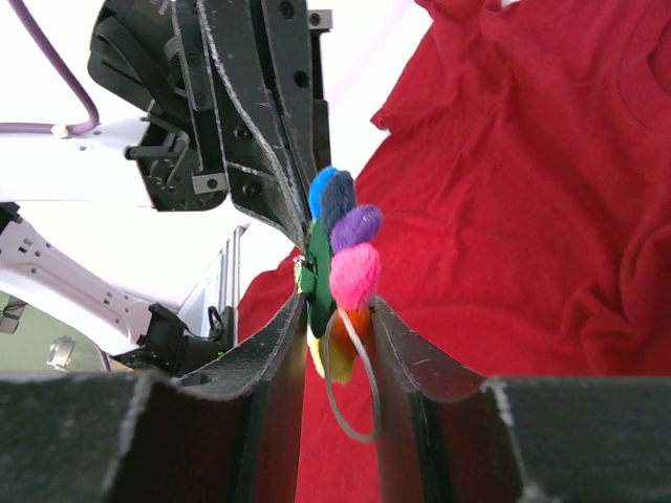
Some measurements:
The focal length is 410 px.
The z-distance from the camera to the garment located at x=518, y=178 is 11.8 inches.
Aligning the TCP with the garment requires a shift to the right.
